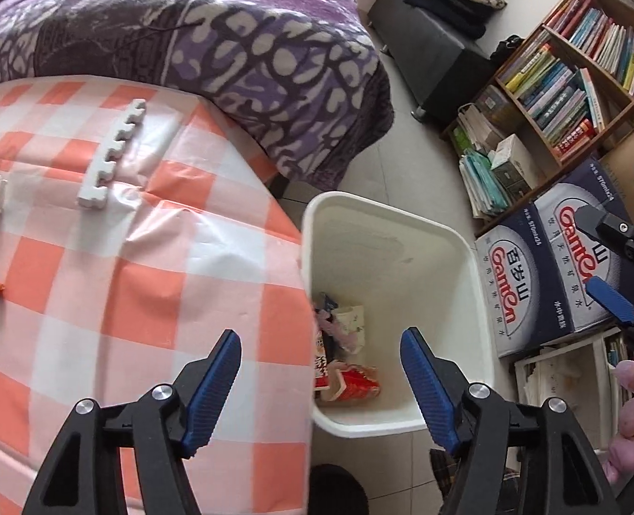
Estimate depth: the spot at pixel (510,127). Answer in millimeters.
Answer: around 783 millimeters
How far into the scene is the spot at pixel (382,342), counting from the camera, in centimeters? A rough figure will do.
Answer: around 46 centimeters
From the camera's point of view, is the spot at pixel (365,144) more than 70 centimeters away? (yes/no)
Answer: no
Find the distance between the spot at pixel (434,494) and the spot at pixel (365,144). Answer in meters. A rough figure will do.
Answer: around 0.70 meters
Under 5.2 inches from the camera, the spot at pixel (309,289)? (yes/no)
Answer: no
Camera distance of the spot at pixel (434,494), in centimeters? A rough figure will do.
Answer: around 41 centimeters
